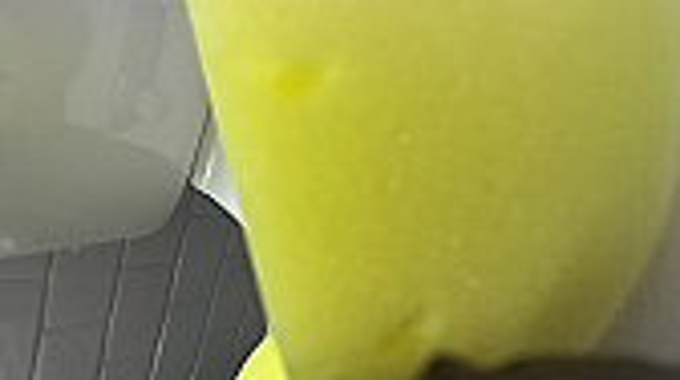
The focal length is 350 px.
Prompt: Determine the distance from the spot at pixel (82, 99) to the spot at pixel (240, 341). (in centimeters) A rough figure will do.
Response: Measured point to point, the spot at pixel (82, 99) and the spot at pixel (240, 341) are 53 cm apart.

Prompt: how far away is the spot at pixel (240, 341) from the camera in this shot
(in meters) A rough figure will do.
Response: Measured from the camera, the spot at pixel (240, 341) is 0.66 m away.

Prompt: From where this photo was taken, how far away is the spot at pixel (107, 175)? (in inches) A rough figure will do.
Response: Looking through the camera, the spot at pixel (107, 175) is about 11 in away.

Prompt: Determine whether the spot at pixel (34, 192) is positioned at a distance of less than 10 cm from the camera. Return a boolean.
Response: False

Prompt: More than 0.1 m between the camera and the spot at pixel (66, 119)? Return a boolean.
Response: True

